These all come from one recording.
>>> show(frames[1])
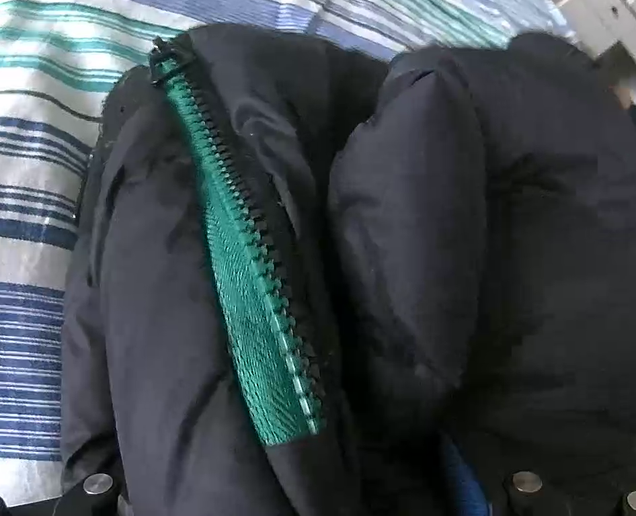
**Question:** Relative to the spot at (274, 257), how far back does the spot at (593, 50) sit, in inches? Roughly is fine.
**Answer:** roughly 55 inches

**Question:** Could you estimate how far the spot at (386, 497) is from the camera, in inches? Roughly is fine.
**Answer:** roughly 3 inches

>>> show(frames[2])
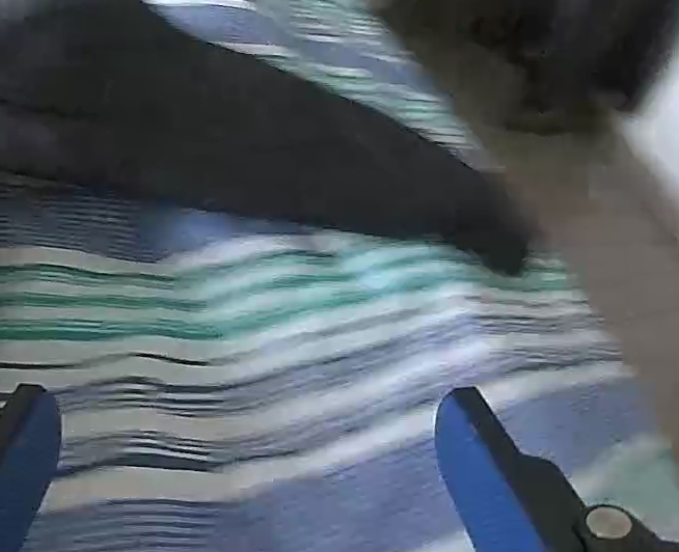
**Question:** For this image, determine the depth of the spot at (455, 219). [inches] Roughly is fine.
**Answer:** roughly 18 inches

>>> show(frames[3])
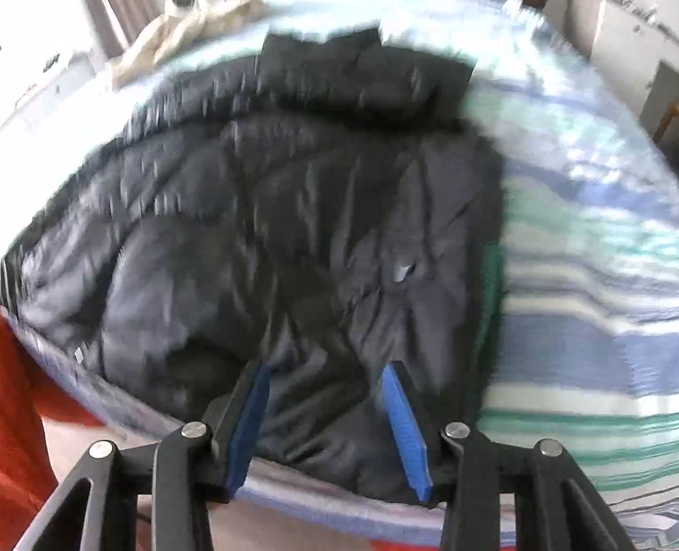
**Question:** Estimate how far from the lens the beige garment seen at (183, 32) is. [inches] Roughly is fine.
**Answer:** roughly 25 inches

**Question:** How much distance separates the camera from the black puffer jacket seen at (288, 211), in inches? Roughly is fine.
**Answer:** roughly 9 inches

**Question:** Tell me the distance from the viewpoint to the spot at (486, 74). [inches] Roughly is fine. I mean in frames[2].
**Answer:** roughly 82 inches

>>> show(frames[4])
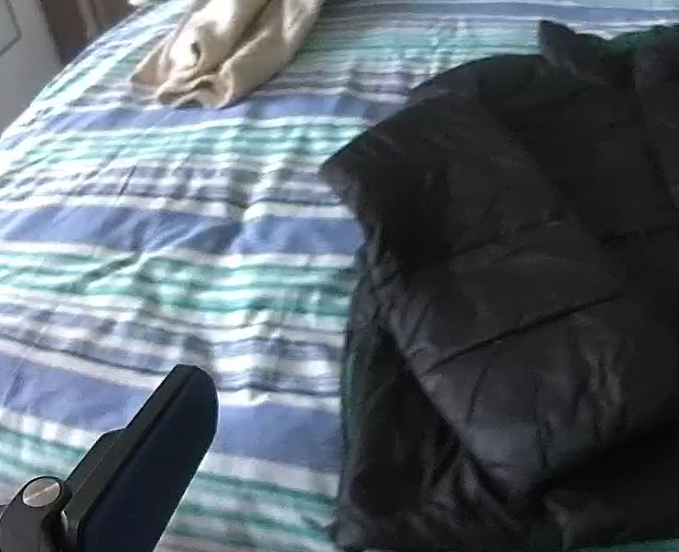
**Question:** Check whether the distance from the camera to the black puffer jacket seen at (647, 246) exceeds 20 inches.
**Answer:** no

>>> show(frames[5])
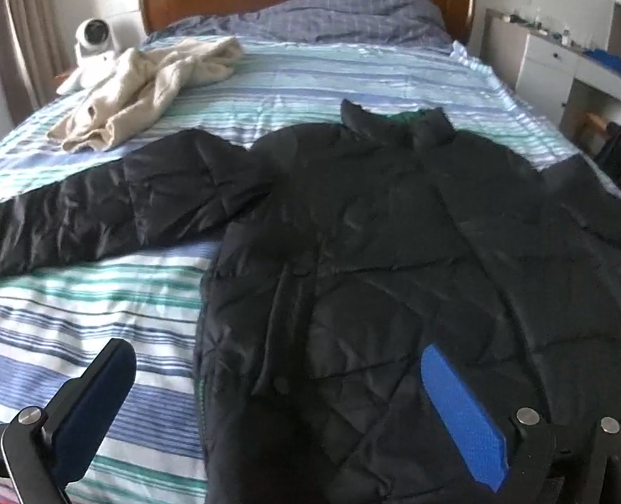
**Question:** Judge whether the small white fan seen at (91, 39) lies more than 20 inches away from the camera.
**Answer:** yes

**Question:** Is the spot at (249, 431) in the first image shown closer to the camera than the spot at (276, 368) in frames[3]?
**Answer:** yes

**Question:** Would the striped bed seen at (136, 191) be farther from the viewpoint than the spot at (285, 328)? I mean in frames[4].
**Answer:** yes

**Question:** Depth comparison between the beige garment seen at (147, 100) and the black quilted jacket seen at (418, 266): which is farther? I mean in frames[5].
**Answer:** the beige garment

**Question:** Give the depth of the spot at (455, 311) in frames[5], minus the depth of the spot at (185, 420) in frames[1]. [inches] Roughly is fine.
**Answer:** 8 inches

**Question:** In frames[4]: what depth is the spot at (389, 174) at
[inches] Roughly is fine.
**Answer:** roughly 18 inches

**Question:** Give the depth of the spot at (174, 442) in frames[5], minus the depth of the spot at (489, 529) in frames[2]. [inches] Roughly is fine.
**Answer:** 4 inches

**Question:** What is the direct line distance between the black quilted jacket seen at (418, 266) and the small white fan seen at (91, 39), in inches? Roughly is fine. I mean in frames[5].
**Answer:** roughly 85 inches

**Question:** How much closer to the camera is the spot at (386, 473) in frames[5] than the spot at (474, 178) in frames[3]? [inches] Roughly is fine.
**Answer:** 2 inches

